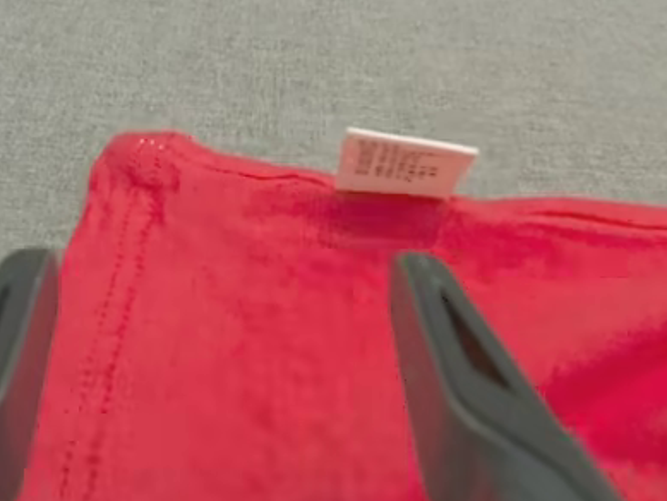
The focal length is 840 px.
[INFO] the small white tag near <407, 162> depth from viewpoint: 19.0 cm
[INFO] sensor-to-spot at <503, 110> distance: 24.8 cm
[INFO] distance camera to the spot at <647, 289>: 19.3 cm
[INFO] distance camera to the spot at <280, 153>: 22.0 cm
